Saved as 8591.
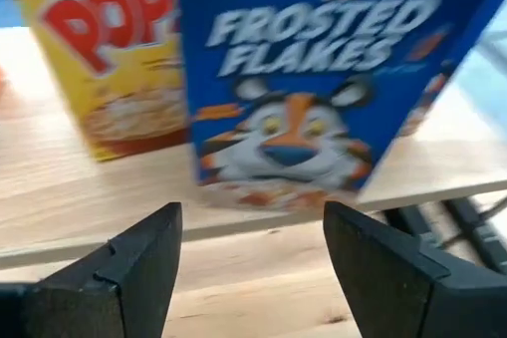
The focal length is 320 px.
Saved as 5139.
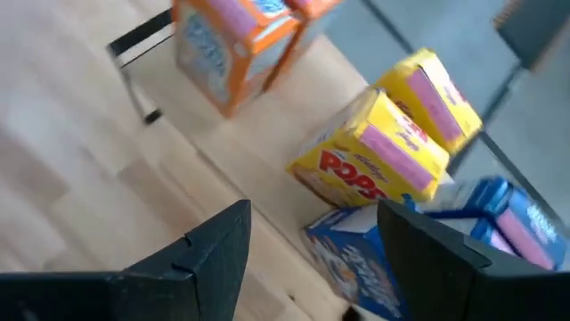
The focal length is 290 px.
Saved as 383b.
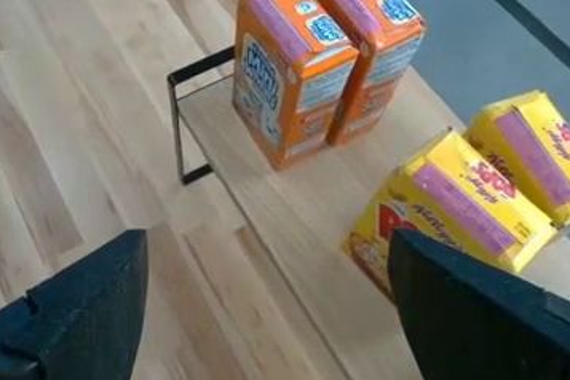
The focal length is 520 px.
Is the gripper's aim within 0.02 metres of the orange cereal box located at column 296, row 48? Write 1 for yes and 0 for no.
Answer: 0
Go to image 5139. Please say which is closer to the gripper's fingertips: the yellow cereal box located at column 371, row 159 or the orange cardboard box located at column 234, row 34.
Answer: The yellow cereal box.
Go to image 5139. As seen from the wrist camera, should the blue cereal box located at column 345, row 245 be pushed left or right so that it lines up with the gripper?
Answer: Left.
